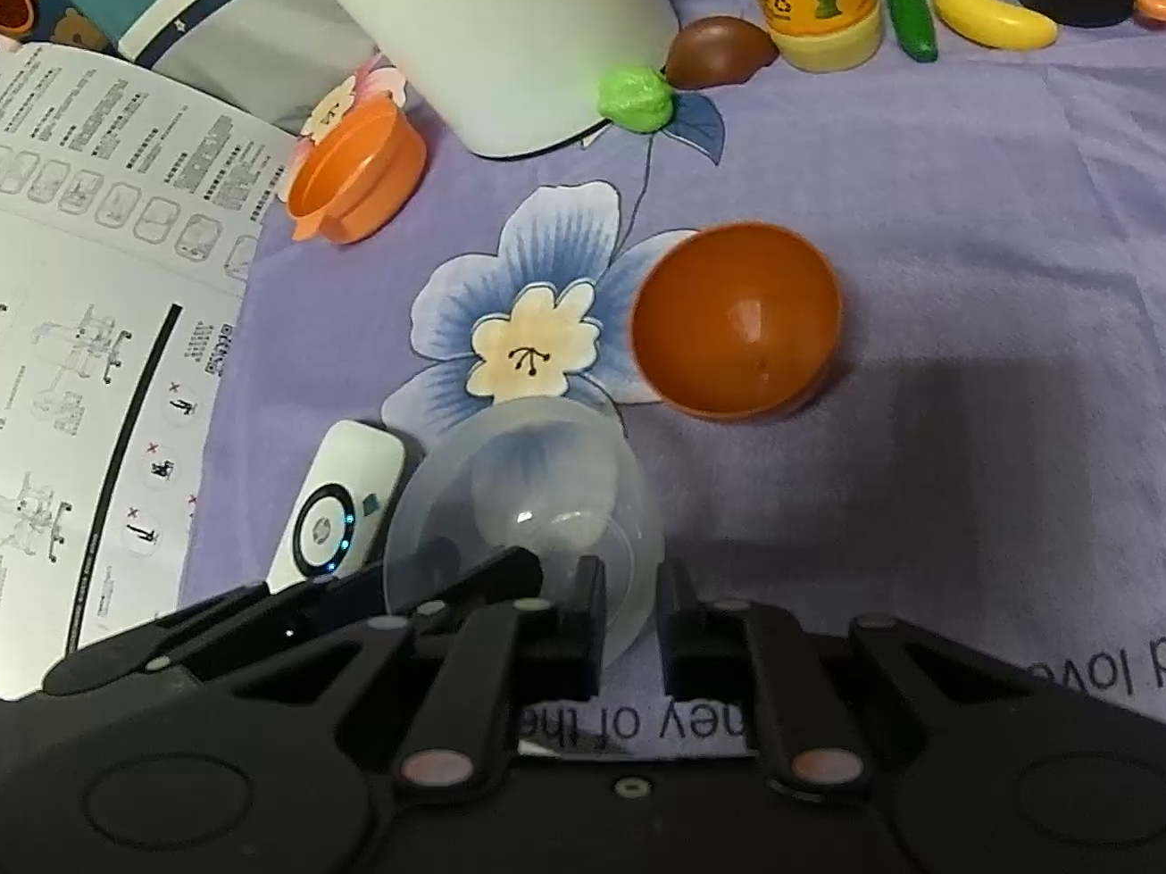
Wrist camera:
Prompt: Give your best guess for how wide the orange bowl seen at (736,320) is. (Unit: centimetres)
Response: I'd say 6.5cm.

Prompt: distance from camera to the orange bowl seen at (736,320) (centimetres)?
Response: I'd estimate 21.3cm.

